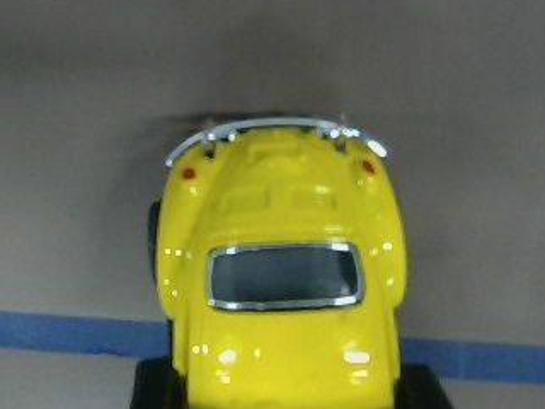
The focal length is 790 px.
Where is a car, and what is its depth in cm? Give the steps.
Pixel: (278, 239)
Endpoints: (171, 324), (395, 324)
Size in the image = 395 − 171 = 224 px
Real size ≈ 4.0 cm
Distance = focal length × real size ÷ size in the image = 790 × 4.0 ÷ 224 = 14.1 cm
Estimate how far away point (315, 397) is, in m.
0.13
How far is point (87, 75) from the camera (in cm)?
16.7
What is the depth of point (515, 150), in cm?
16.2
